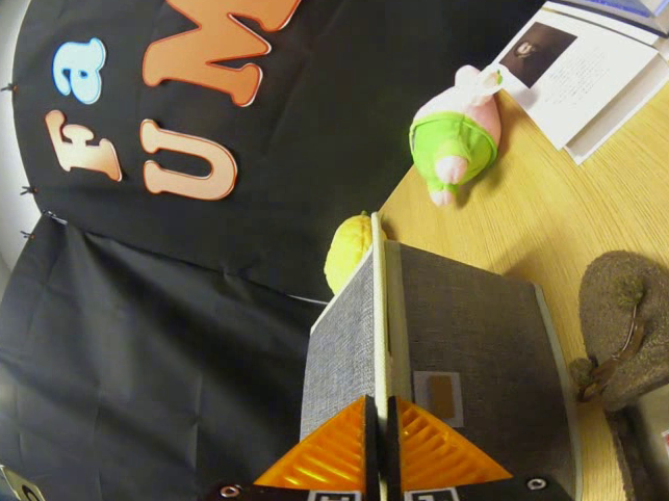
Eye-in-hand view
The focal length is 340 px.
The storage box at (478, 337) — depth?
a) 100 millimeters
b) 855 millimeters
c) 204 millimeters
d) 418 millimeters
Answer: c) 204 millimeters
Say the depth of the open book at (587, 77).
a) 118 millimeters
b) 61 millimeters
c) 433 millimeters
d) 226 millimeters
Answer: d) 226 millimeters
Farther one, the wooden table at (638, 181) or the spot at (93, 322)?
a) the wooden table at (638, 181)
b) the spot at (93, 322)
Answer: b) the spot at (93, 322)
